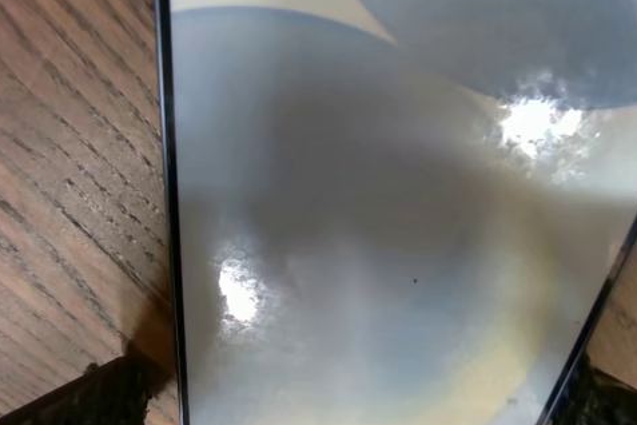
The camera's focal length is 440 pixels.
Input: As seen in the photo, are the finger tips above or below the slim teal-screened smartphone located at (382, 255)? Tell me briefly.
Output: The finger tips appear below the slim teal-screened smartphone located at (382, 255) in the photo.
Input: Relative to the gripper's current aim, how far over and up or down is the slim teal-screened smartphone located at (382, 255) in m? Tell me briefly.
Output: 0.006 m right and 0.032 m up in the gripper's frame.
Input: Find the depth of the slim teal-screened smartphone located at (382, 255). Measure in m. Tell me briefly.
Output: Around 0.082 m.
